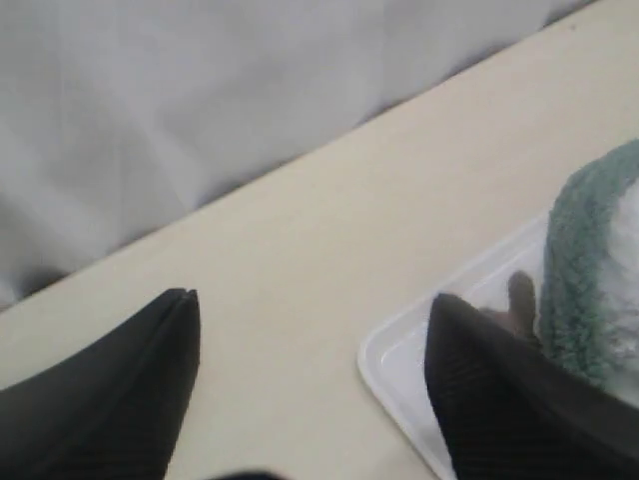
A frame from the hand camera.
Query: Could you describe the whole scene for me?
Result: Two dark gripper fingers reach in from the bottom over a pale, cream-coloured surface. On the right is a white item with a rounded corner, with a fuzzy grey-green and whitish item on it. Behind the surface hangs greyish-white material that looks like draped fabric.
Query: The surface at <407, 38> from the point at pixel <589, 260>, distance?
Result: Going straight from the surface at <407, 38> to the point at pixel <589, 260> covers 36.9cm.
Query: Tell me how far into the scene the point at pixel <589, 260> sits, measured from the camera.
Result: The photo places the point at pixel <589, 260> at a depth of 22.4cm.
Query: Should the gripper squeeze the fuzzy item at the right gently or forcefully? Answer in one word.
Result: Gently
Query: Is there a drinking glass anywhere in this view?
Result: No, none is visible.
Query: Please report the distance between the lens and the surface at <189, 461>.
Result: Relative to the camera, the surface at <189, 461> sits at a depth of 35.6cm.
